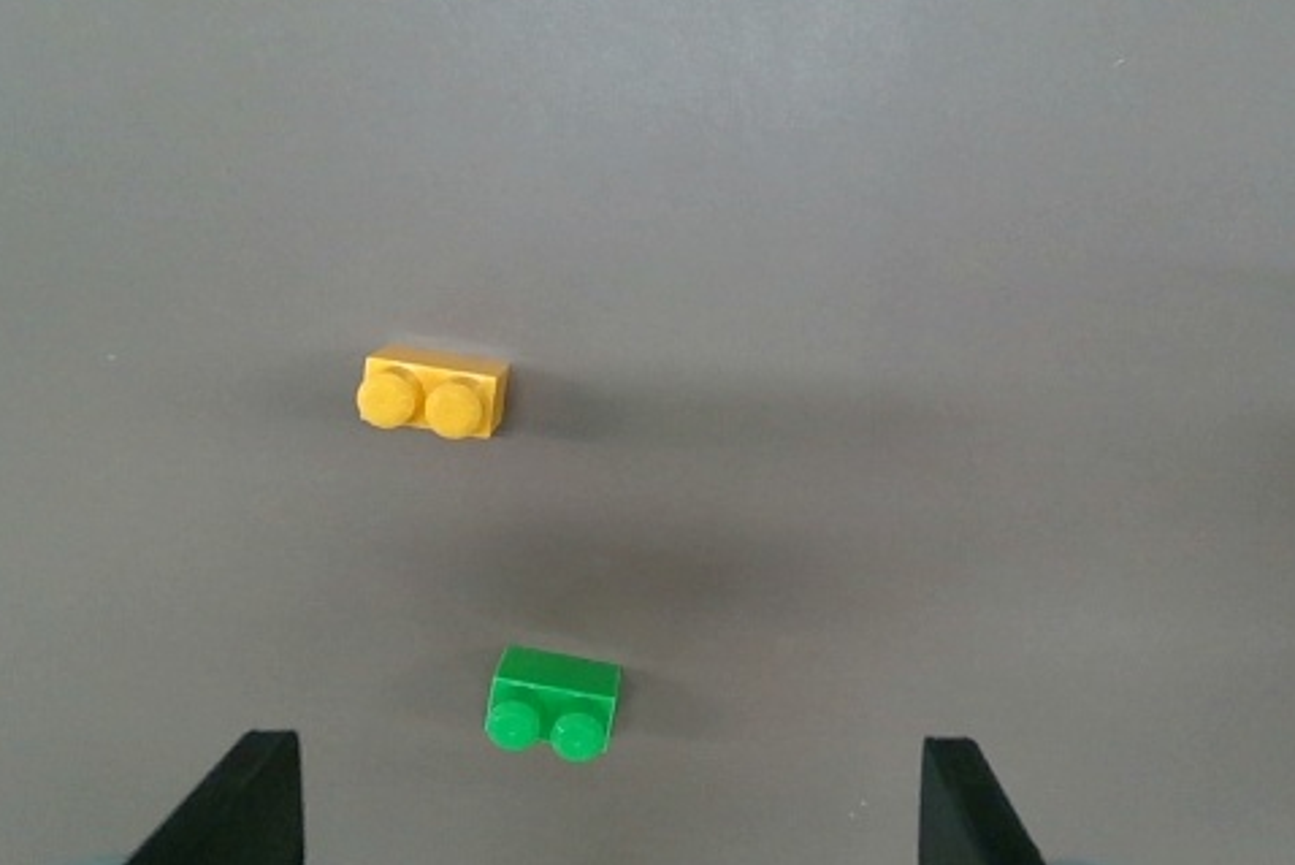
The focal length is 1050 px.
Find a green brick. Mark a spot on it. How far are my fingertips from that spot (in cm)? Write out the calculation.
Where the fingertips would meet: pixel (617, 758), depth ≈ 16.4 cm
Green brick: pixel (554, 700), depth ≈ 52.5 cm
Forward = object depth − fingertip depth = 52.5 − 16.4 = 36.1 cm
Right of the fingertips ≈ -5.4 cm
Down from the fingertips ≈ 10.7 cm
Straight-line distance = √(forward² + right² + down²) = √(36.1² + (-5.4)² + 10.7²) = 38.0 cm
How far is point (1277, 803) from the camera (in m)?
0.578
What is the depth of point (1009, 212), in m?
0.520
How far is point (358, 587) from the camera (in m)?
0.553
